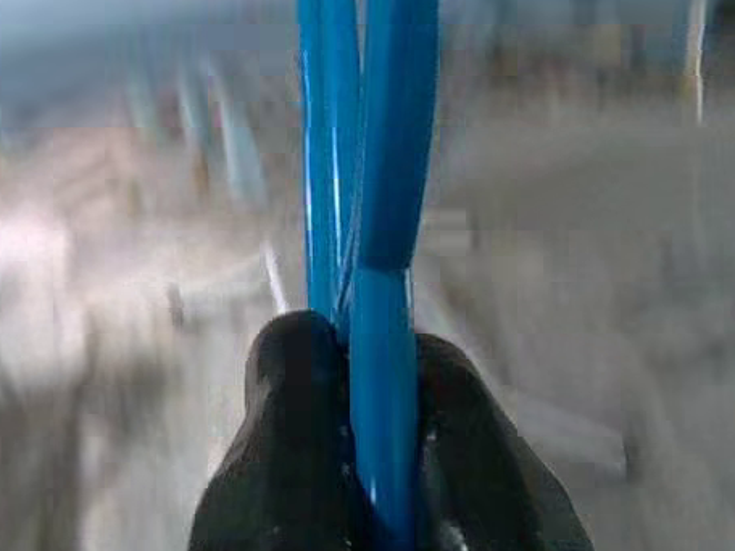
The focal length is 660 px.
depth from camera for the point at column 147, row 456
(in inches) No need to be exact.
34

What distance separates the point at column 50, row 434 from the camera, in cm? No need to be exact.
89

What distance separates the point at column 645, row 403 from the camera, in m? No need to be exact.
0.96

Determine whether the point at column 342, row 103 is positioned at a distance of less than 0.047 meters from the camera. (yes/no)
No

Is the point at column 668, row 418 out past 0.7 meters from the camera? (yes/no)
Yes

